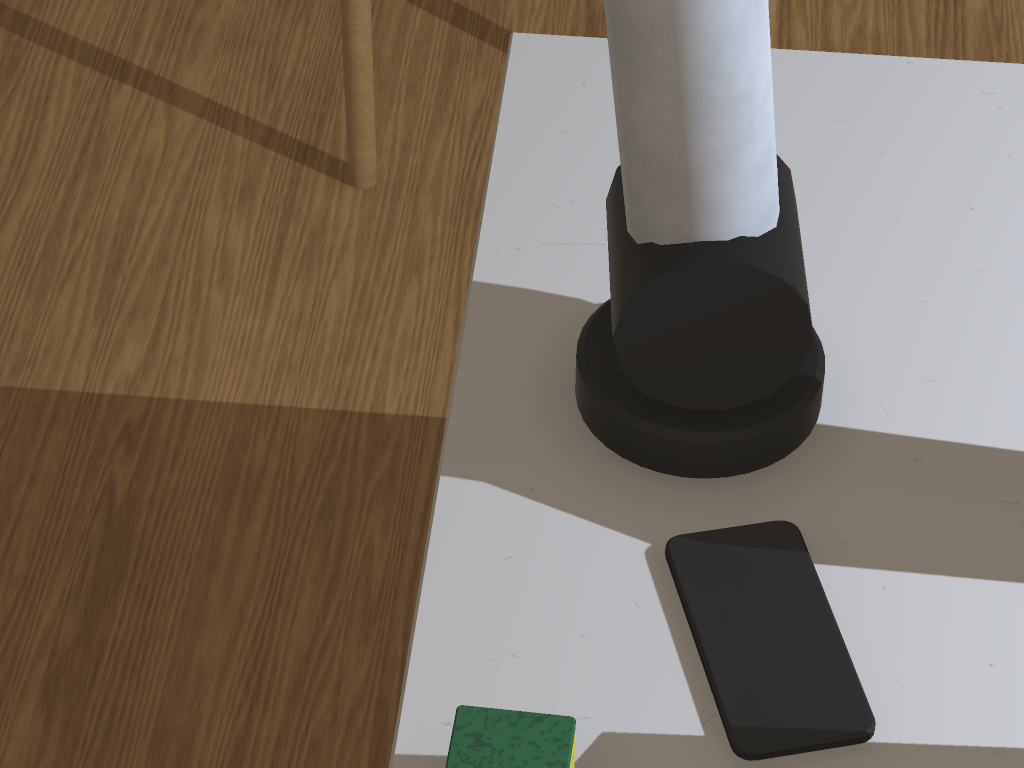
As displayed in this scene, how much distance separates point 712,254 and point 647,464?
0.468ft

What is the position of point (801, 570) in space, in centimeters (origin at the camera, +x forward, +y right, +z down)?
(142.3, 15.1, 9.7)

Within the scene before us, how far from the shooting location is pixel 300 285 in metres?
2.566

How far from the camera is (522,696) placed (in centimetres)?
136.9

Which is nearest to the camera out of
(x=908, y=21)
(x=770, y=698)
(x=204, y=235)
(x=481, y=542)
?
(x=770, y=698)

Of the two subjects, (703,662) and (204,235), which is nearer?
(703,662)

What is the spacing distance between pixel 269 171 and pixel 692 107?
138.9 centimetres

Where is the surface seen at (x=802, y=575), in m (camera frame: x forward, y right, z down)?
(1.420, 0.151, 0.100)

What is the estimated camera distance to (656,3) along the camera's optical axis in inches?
51.41

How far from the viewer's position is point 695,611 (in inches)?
55.15

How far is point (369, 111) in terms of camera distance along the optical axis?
2.612m

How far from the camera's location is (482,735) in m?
1.300

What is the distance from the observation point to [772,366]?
1439 mm

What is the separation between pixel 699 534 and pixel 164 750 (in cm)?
83.0

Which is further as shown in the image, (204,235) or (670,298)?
(204,235)

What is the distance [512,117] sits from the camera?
1720 millimetres

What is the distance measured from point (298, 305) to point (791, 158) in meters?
0.934

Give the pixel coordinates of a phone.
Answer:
(768, 641)
